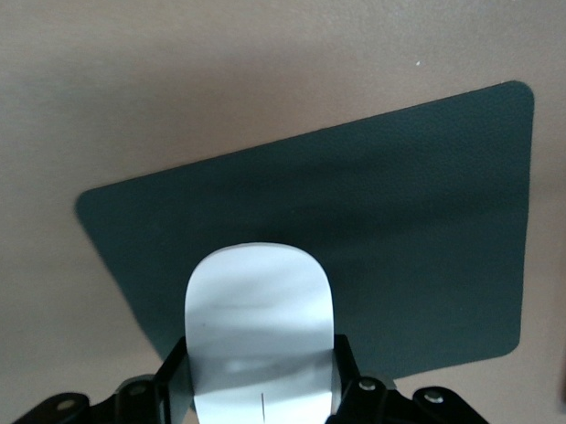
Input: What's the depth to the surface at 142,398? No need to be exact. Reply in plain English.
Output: Around 11 cm.
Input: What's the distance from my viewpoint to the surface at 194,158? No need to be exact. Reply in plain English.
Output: The camera is 15 cm from the surface at 194,158.
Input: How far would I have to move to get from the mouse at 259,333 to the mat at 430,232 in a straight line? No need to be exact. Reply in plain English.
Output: Just about 10 cm.
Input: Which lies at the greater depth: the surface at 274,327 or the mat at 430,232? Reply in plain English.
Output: The mat at 430,232 is more distant.
